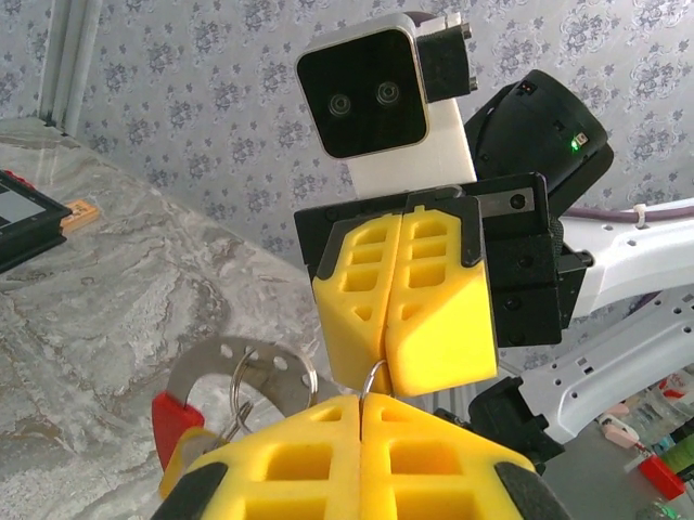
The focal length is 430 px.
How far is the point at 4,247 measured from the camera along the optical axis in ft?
1.337

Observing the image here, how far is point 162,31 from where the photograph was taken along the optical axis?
643 millimetres

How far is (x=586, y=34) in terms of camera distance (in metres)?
0.557

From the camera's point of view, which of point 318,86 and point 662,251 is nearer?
point 318,86

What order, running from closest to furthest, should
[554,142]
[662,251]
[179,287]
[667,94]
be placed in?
[554,142] → [662,251] → [179,287] → [667,94]

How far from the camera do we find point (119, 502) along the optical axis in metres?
0.319

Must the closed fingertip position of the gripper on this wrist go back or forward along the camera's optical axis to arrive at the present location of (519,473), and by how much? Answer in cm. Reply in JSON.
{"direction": "back", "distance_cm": 3.3}

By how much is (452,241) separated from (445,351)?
3.6 centimetres

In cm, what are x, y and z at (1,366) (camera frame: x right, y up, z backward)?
(-29.2, -8.9, -35.1)

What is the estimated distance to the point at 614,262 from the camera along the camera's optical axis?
11.01 inches

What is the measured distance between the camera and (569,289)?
272mm

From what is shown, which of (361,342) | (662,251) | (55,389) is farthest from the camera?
(55,389)

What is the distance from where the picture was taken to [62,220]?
1.618 ft

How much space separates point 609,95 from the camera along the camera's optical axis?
58.3 centimetres

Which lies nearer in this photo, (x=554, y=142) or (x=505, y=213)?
(x=505, y=213)

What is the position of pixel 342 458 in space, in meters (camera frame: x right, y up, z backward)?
(-0.002, -0.031, -0.065)

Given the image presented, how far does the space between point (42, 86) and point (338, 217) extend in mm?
743

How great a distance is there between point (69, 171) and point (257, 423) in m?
0.448

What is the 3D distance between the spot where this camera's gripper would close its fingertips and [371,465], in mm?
30

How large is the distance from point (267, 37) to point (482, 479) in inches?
26.92

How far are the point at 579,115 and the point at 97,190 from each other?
60.8cm

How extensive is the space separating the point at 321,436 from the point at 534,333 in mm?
123

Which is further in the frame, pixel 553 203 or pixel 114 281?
pixel 114 281

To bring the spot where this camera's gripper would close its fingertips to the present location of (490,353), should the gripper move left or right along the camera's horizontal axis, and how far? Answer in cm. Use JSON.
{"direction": "right", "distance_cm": 3.6}

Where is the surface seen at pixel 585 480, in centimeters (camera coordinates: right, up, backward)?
(34.3, -32.4, -62.0)

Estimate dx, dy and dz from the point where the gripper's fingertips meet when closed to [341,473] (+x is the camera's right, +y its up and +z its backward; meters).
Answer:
(-0.003, 0.004, 0.032)

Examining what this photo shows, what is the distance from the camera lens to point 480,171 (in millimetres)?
224
